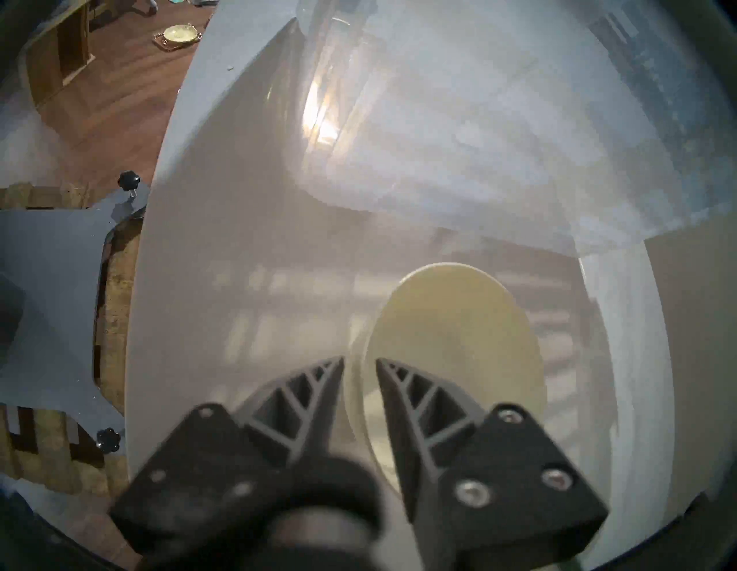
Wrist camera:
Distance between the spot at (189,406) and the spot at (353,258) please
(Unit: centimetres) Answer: 11.7
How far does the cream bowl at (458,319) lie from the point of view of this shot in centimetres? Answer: 18.3
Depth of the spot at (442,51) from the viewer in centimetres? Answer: 7.6
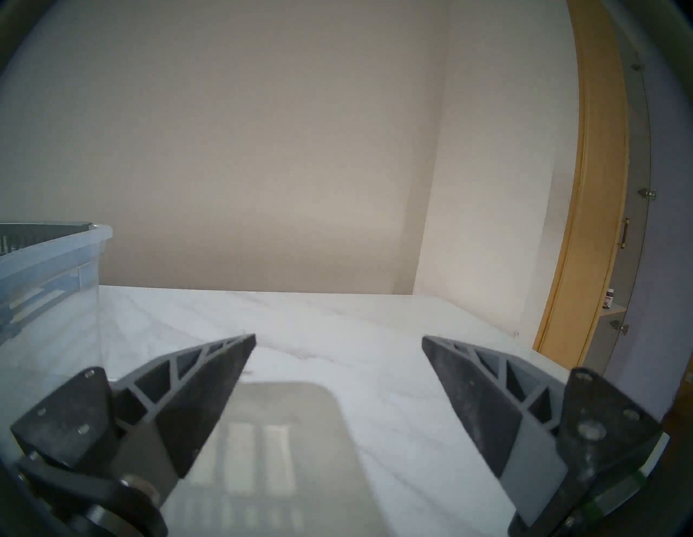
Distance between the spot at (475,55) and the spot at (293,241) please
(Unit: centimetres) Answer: 97.9
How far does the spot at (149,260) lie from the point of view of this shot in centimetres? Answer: 87.0
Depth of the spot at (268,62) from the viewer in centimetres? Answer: 82.6
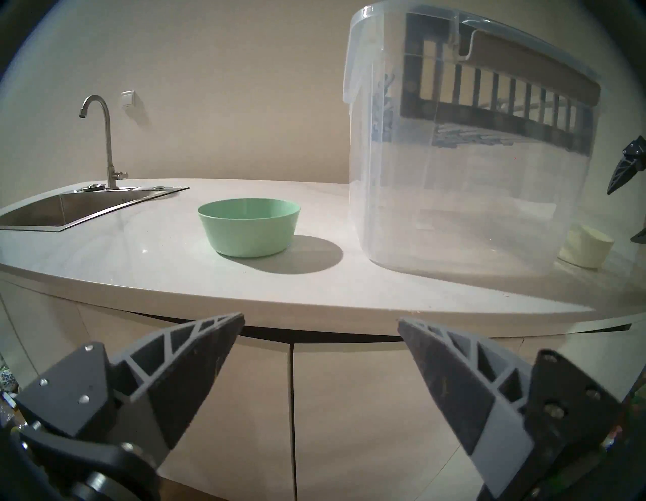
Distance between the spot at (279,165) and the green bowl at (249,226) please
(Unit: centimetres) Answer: 98.7
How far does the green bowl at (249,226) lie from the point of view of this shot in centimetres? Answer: 23.8
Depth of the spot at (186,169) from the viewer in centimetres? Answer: 115.7
